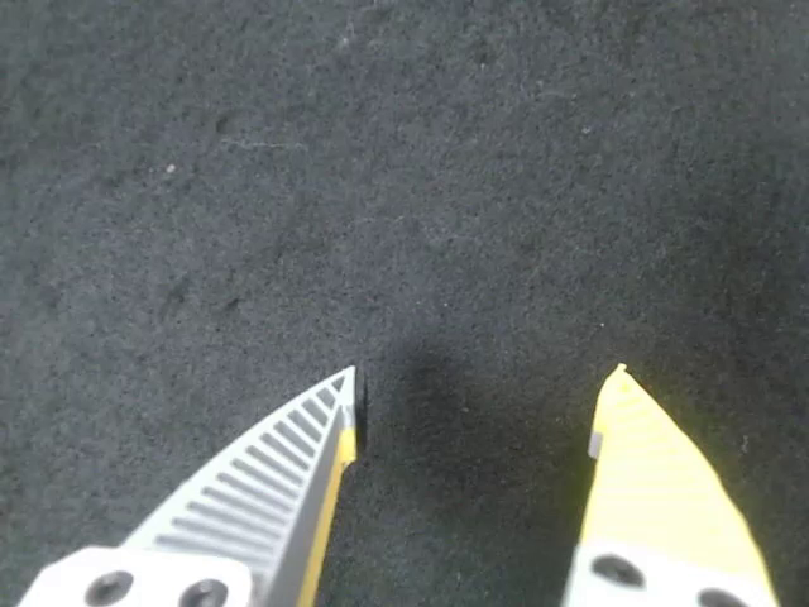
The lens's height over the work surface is 5.6 inches.
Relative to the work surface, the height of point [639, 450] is 1.6 inches.
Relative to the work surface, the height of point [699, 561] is 2.6 inches.
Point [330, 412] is 1.2 inches above the work surface.
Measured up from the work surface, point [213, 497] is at 2.1 inches.
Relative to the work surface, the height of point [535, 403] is 0.0 inches.
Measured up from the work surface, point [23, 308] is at 0.0 inches.
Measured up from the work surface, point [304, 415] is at 1.3 inches.
